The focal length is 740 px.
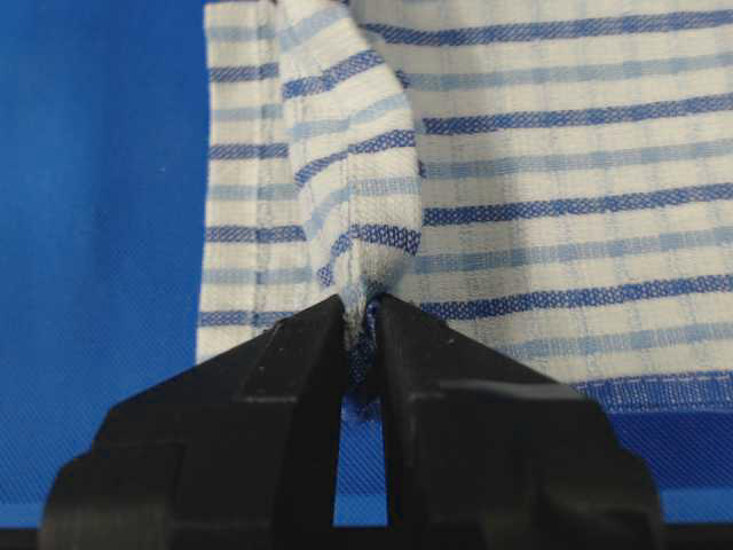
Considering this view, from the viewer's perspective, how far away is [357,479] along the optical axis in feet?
0.675

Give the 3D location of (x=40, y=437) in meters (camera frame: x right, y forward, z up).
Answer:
(-0.092, 0.212, -0.043)

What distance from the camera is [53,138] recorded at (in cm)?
24.4

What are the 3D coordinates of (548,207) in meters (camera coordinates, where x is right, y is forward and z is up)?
(0.054, 0.216, 0.023)

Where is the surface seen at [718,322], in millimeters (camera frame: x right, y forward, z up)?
(99, 206, -10)

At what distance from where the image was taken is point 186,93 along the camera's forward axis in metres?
0.239

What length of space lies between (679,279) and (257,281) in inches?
4.71

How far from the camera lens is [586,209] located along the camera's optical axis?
0.216 m

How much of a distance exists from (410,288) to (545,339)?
0.040 m

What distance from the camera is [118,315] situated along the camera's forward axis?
220 millimetres

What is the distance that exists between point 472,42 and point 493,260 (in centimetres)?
7.1

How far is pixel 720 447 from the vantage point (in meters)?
0.198

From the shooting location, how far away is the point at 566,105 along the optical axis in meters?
0.224

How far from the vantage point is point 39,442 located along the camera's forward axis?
212 millimetres

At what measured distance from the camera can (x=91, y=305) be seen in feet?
0.729

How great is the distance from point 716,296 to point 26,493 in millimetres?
200

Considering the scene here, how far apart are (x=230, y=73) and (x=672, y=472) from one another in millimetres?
173

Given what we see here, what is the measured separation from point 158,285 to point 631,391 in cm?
13.8
